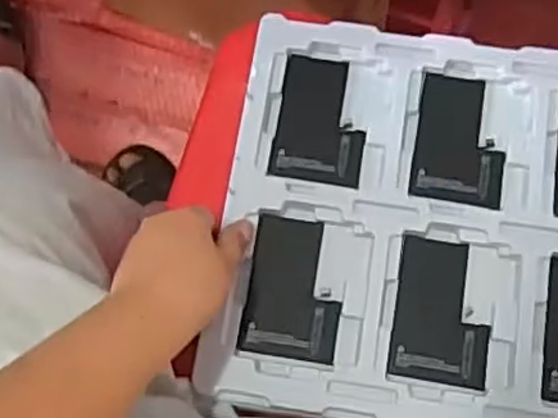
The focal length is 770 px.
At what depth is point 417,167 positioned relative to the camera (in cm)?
54.2

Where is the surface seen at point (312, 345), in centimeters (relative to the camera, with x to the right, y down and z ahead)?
(2.2, 9.0, 51.1)

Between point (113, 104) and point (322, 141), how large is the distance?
2.008 ft

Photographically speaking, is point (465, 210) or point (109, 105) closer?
point (465, 210)

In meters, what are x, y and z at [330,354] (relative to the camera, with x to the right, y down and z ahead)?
(0.034, 0.096, 0.508)

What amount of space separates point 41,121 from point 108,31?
1.658 feet

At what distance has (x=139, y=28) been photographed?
3.571ft

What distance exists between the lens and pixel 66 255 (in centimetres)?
49.5

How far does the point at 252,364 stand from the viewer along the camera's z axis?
503mm

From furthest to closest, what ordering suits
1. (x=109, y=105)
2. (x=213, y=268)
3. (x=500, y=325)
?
(x=109, y=105)
(x=500, y=325)
(x=213, y=268)

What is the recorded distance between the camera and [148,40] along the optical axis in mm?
1096

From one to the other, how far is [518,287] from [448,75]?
0.162m

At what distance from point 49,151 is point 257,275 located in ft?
0.715

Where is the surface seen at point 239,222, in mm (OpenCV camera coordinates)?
(-27, 9, 522)

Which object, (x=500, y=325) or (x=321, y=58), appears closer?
(x=500, y=325)

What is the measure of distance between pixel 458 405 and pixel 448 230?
11.8 cm

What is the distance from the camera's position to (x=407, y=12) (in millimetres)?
626

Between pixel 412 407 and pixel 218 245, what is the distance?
0.529 feet

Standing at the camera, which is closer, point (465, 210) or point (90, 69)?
point (465, 210)

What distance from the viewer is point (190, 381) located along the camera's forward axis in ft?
1.631

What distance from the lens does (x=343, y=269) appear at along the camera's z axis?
524mm

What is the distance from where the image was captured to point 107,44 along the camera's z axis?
3.626ft

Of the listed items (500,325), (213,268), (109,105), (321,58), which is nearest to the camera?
(213,268)
